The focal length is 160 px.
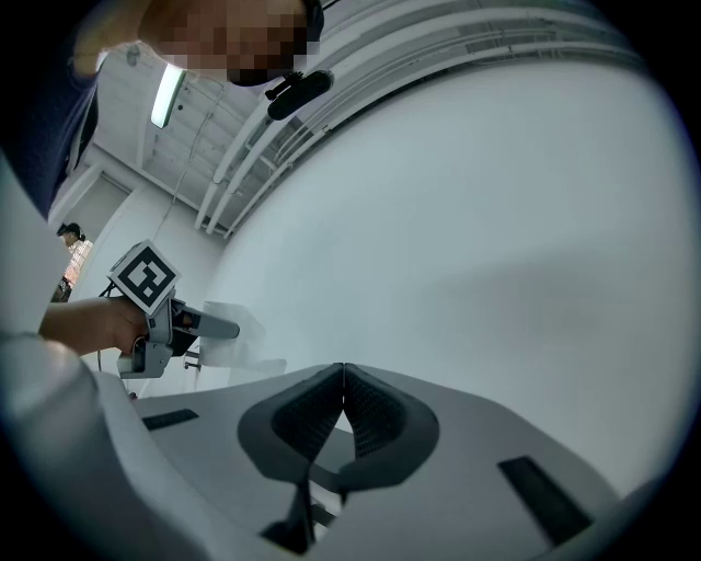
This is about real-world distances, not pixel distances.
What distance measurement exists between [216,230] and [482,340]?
230.8 cm

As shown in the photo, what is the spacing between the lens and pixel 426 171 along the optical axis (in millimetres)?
292

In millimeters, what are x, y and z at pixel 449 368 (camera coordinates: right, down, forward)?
(108, 95, 153)

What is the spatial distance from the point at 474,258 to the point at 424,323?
10.7 centimetres

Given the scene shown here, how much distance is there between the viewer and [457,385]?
0.141 m

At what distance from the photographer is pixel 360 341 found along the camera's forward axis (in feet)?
0.766

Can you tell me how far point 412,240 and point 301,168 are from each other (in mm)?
1103

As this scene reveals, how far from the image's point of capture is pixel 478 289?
0.167 metres

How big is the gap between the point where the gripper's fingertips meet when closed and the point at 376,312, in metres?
0.139

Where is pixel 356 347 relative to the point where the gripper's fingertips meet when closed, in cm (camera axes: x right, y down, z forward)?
(1.5, 4.4, 12.6)

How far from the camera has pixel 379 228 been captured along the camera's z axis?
0.305 m

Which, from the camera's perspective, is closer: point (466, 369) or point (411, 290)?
point (466, 369)

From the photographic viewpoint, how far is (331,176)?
1.874 feet

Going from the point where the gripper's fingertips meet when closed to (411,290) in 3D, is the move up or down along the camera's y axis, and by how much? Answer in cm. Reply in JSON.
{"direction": "up", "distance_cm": 4.0}

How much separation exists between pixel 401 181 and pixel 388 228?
0.136m

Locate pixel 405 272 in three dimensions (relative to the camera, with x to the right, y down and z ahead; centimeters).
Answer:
(8.1, -1.4, 23.6)

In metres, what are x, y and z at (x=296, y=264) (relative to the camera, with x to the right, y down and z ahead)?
(-0.148, -0.046, 0.435)

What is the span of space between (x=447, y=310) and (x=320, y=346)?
0.683 feet

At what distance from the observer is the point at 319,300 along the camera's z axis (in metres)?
0.323

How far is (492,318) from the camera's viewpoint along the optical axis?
0.146 metres

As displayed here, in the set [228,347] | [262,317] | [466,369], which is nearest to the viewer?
[466,369]

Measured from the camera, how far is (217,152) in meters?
1.017

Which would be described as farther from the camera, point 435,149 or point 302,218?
point 302,218

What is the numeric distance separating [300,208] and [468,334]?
0.655 metres

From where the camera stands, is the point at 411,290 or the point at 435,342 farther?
the point at 411,290

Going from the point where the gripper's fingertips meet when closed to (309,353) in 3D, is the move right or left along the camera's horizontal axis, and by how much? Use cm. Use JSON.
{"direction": "left", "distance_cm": 6.8}

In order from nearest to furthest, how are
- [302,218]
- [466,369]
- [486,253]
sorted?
[466,369]
[486,253]
[302,218]
